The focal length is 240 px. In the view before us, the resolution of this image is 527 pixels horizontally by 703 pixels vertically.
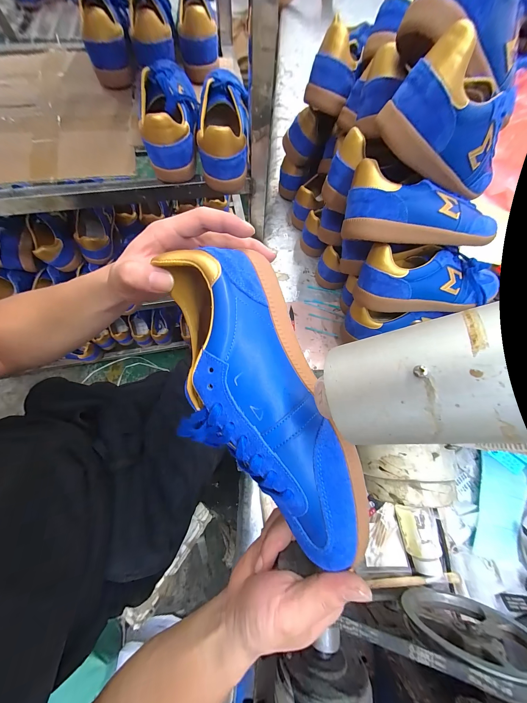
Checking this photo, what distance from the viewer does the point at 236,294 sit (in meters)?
0.179

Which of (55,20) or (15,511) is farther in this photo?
(55,20)

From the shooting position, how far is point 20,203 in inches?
16.37

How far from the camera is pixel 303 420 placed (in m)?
0.169

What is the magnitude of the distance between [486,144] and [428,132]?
0.338ft

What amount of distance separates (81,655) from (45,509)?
22.7 centimetres

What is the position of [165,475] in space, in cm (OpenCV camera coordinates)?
(-15.7, 19.9, 39.1)

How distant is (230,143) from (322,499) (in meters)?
0.467

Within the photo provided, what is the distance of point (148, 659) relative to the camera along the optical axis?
24.4cm

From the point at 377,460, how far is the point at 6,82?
0.996 metres

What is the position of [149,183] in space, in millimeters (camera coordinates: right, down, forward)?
(-202, -297, 430)

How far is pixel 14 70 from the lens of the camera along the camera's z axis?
0.540 metres

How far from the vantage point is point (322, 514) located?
0.525 ft

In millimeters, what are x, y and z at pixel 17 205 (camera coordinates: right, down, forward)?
(-423, -251, 418)

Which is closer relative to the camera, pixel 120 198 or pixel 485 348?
pixel 485 348

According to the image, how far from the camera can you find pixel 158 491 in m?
0.376

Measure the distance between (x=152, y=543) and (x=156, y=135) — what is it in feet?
1.937

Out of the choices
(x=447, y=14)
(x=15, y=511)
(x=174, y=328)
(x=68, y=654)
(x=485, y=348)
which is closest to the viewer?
(x=485, y=348)

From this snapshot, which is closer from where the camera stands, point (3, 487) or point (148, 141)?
point (3, 487)

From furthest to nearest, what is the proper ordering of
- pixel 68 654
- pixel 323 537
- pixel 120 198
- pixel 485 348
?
1. pixel 120 198
2. pixel 68 654
3. pixel 323 537
4. pixel 485 348

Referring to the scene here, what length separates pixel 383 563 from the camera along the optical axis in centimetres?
36.8

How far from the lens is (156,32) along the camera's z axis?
0.452 meters

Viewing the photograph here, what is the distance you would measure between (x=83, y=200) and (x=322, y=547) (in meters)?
0.595
